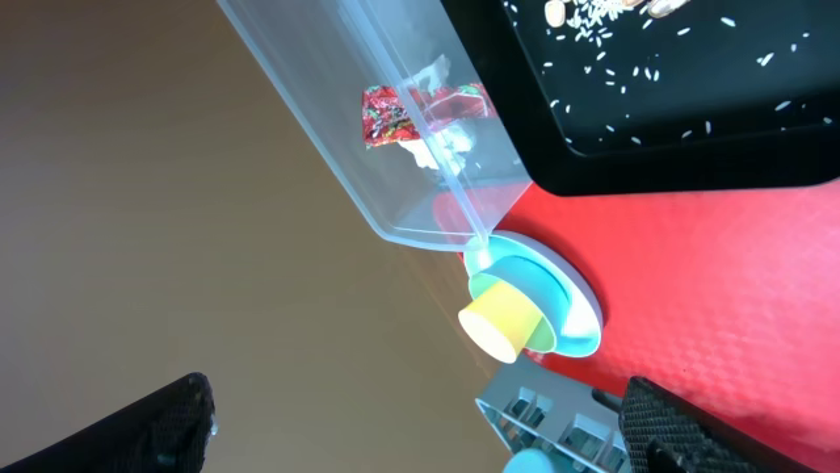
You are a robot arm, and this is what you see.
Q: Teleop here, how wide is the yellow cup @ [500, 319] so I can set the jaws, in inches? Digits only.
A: 2.7
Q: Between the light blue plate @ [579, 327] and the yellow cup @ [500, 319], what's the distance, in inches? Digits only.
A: 3.9
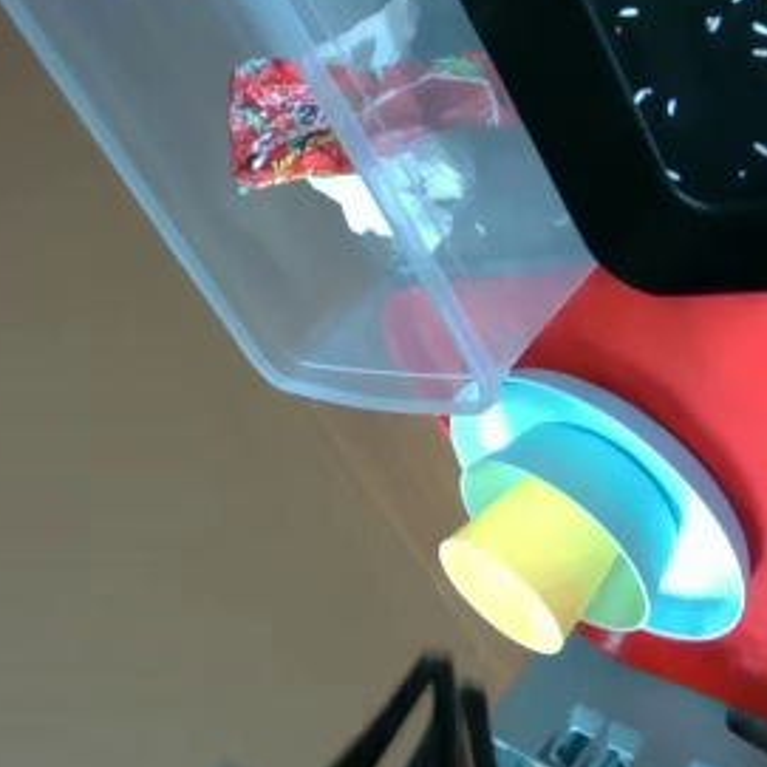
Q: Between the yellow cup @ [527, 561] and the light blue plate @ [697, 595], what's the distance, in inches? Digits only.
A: 4.2
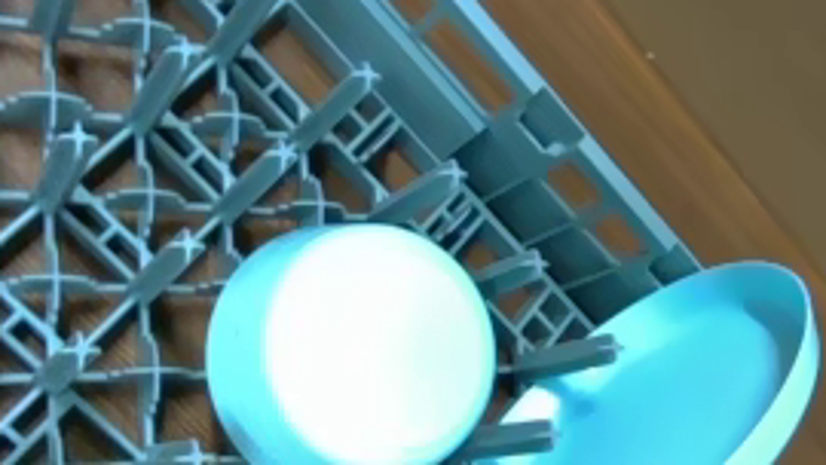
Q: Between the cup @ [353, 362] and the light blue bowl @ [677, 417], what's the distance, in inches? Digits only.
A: 5.2
